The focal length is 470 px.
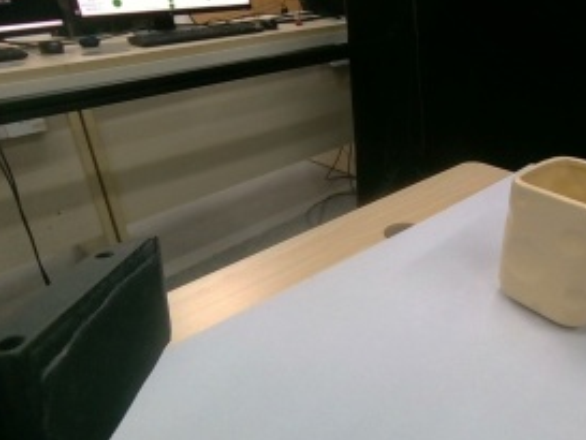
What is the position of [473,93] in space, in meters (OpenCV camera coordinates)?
(0.509, -0.358, 1.265)

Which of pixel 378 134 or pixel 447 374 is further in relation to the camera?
pixel 378 134

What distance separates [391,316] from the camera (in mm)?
382

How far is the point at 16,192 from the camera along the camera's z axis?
1.242 meters

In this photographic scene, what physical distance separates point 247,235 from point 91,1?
0.932 m

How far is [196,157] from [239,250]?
0.411m

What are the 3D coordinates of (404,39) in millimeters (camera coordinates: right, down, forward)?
(336, -541, 1365)

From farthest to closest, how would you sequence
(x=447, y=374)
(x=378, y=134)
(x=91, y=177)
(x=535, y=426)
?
(x=378, y=134) → (x=91, y=177) → (x=447, y=374) → (x=535, y=426)

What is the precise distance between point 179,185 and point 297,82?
22.29 inches

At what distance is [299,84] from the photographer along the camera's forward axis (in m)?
1.713

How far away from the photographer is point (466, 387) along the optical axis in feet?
1.020

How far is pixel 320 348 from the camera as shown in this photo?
0.359 metres

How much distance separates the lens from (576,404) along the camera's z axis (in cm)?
28.8

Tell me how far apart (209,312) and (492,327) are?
25.3 centimetres

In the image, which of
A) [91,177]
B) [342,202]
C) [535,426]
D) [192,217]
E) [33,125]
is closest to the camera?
[535,426]

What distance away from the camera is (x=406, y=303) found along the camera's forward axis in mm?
395

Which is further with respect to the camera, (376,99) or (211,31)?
(211,31)

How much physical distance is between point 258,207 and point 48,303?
6.500 ft

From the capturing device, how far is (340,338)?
0.367m

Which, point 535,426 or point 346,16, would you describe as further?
point 346,16

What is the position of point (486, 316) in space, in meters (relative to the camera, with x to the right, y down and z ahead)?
(0.160, 0.080, 0.370)

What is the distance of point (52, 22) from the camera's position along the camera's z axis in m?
1.476

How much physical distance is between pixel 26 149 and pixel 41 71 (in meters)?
0.199
